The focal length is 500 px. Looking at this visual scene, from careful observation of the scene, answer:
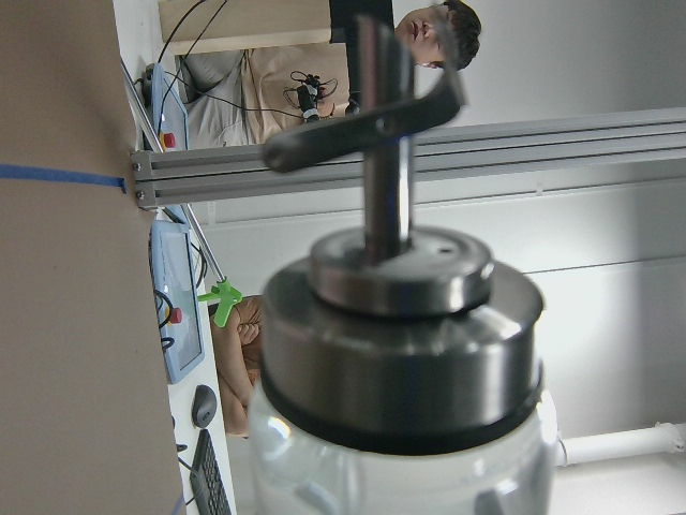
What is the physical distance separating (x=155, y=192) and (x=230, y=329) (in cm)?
97.5

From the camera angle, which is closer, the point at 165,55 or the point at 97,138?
the point at 97,138

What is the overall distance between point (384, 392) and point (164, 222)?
81.5 cm

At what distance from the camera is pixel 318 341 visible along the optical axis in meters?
0.212

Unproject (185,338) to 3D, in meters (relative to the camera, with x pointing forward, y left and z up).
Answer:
(0.985, 0.315, -0.164)

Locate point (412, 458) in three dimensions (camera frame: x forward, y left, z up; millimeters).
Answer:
(213, -29, -87)

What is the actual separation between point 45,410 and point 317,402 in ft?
0.848

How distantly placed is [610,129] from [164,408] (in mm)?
645

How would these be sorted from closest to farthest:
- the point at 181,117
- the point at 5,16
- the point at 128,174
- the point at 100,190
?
the point at 5,16 → the point at 100,190 → the point at 128,174 → the point at 181,117

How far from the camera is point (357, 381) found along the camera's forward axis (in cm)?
20.3

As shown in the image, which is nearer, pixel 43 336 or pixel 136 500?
pixel 43 336

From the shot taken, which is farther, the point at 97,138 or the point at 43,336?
the point at 97,138

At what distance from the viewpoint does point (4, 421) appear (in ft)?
1.041

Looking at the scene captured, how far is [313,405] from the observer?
219 millimetres

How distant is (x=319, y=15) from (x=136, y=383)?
97.5cm

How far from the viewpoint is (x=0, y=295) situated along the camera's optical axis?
326 millimetres

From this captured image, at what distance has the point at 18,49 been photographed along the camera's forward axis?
0.375 metres

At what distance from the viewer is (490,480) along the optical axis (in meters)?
0.246

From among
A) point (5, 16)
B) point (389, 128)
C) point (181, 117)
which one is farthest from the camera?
point (181, 117)

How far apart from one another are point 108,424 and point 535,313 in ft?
1.302

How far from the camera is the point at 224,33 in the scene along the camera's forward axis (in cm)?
116.2

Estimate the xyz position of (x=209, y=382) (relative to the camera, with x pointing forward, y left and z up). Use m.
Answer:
(1.241, 0.337, -0.317)

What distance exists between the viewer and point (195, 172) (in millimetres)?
575
